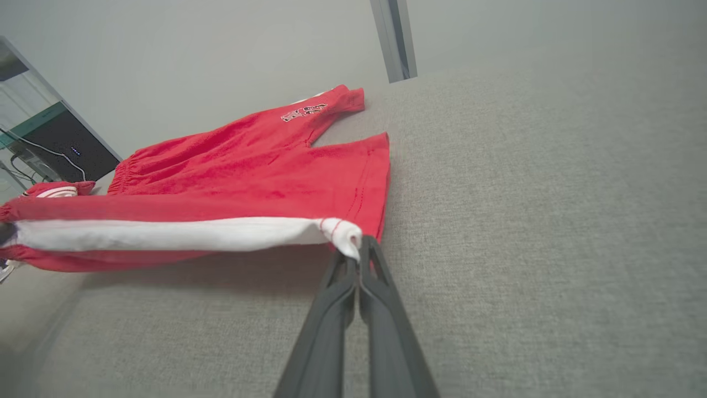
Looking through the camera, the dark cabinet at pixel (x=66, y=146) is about 1.38m away.
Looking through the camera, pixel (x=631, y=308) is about 0.11m away.
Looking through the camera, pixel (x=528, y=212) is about 0.15m away.
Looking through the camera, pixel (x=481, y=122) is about 0.23m away.
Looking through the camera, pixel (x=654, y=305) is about 0.11m away.
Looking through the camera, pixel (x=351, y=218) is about 0.16m away.
